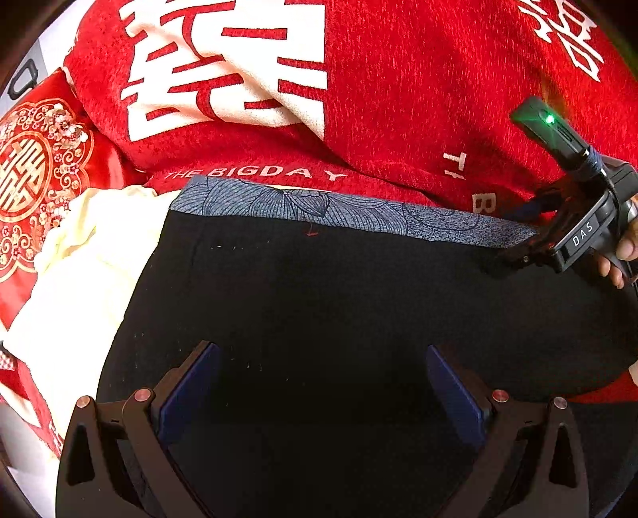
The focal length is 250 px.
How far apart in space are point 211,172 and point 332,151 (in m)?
0.165

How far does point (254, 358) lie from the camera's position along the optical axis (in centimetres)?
13.6

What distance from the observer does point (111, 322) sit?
0.153m

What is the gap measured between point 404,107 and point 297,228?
0.654 feet

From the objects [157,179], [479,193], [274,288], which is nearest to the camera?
[274,288]

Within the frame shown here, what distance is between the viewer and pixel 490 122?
0.203 meters

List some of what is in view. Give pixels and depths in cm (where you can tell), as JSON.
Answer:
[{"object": "blue patterned cloth", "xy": [319, 205]}, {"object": "red blanket", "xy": [418, 99], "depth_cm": 21.7}]

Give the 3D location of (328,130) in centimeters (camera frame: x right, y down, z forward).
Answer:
(1.0, -16.0, 24.4)

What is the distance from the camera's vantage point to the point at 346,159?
0.270m

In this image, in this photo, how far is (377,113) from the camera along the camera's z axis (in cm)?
23.7

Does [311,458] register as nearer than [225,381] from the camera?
Yes

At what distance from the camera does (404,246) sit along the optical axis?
182 millimetres

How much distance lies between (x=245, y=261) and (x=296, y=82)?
0.204m

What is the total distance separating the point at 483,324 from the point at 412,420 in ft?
0.286

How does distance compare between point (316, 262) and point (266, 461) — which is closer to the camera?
point (266, 461)

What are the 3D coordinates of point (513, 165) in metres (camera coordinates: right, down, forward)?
(0.253, -0.139, 0.225)

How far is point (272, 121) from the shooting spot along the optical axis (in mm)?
246

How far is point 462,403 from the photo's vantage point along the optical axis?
7.0 cm
